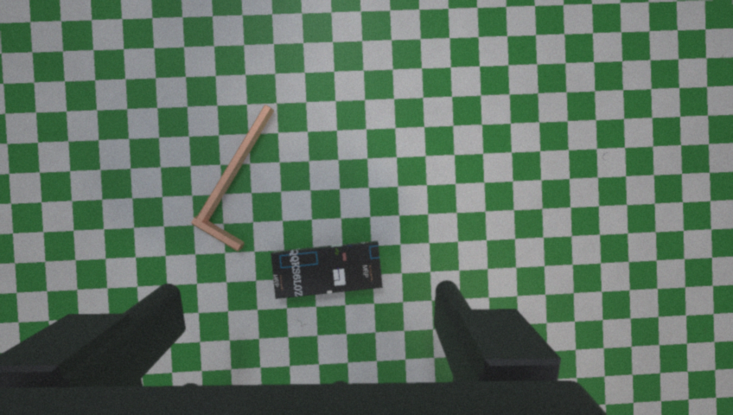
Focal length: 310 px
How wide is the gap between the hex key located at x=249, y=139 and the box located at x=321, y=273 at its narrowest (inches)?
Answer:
0.7 in
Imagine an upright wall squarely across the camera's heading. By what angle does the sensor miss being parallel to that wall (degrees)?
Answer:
88 deg
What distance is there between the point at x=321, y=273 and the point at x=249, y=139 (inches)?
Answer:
3.4 in
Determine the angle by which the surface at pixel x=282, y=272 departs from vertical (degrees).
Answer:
90 deg
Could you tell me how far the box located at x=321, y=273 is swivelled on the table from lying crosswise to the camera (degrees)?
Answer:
6 deg
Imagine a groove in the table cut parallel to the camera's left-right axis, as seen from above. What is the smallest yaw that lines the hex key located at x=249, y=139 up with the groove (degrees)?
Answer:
59 deg
